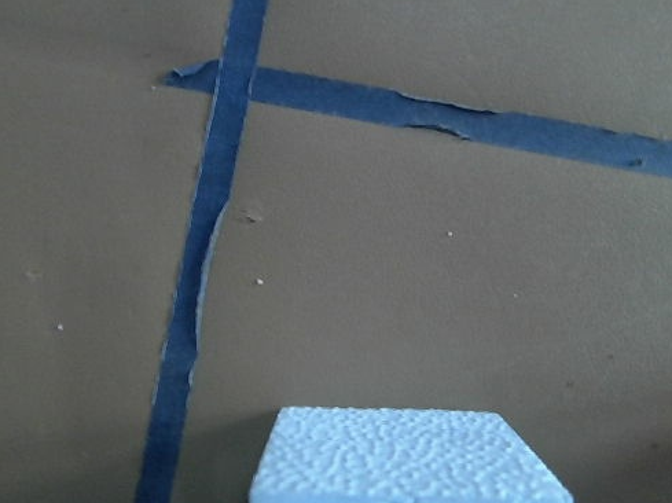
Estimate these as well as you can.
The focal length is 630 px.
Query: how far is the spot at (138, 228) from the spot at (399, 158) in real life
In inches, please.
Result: About 2.9 inches.
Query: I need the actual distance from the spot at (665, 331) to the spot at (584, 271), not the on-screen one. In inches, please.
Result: About 1.1 inches.
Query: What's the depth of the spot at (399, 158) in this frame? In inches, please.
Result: About 6.8 inches.
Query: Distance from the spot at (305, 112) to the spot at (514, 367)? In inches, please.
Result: About 3.6 inches.
